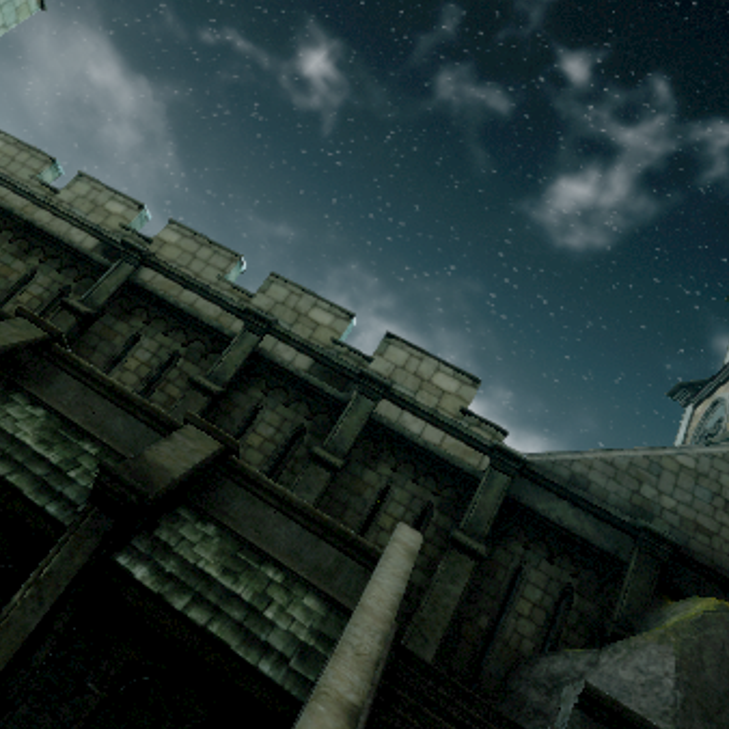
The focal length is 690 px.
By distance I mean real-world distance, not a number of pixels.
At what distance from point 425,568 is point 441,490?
152 centimetres

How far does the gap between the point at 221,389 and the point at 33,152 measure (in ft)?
29.4

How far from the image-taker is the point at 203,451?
9.79 m

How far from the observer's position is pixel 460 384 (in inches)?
597

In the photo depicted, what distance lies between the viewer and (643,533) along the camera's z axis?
13.8 meters

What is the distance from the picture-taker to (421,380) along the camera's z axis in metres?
15.1

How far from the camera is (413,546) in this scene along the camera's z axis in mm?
9609

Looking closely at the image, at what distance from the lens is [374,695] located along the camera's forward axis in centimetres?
777

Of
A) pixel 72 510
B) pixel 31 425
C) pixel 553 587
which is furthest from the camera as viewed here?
pixel 553 587

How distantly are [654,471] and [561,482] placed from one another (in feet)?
6.93

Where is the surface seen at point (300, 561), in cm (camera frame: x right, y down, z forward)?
(-96, 268, 985)

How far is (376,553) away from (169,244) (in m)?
9.41

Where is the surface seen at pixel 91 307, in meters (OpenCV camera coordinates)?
(-6.16, -1.29, 14.66)

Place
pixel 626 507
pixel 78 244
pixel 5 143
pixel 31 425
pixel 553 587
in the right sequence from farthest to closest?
1. pixel 5 143
2. pixel 78 244
3. pixel 626 507
4. pixel 553 587
5. pixel 31 425

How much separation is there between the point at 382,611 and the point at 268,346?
8.42 metres

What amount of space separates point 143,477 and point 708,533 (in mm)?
10966

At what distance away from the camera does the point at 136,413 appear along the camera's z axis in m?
10.4

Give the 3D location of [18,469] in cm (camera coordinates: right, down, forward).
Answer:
(-460, 138, 869)

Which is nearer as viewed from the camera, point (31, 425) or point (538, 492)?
point (31, 425)

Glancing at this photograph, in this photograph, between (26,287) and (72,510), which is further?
(26,287)

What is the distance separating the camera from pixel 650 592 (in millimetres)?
13530

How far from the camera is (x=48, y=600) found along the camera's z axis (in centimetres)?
752
